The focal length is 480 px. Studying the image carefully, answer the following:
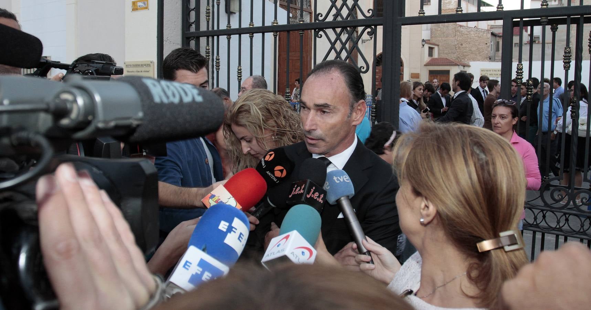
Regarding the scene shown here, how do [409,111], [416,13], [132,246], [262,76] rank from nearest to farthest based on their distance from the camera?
1. [132,246]
2. [262,76]
3. [409,111]
4. [416,13]

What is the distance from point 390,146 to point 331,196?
56.1 inches

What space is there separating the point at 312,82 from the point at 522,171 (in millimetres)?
1285

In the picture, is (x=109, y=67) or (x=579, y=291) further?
(x=109, y=67)

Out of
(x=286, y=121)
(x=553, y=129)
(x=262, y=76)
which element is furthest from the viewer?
(x=553, y=129)

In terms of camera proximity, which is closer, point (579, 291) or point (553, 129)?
point (579, 291)

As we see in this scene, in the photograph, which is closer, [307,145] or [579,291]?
[579,291]

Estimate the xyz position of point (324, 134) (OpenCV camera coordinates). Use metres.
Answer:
(0.14, -0.10, 2.42)

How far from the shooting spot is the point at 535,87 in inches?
362

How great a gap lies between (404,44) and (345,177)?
871 inches

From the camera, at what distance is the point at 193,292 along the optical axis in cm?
62

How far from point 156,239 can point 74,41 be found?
544cm

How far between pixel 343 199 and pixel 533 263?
96 centimetres

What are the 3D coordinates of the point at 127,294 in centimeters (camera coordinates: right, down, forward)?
(-26, 21, 74)

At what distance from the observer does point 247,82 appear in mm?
5246

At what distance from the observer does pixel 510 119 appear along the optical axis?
4.23 meters

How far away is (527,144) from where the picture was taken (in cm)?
415

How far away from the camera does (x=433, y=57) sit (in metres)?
34.9

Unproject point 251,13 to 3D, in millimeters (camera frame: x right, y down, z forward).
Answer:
(-422, -1356, 4617)

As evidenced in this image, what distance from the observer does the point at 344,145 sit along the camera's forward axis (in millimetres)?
2490

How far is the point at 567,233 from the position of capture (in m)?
3.89

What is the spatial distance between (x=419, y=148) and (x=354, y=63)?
2.65 meters

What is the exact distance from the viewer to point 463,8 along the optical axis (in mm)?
29469
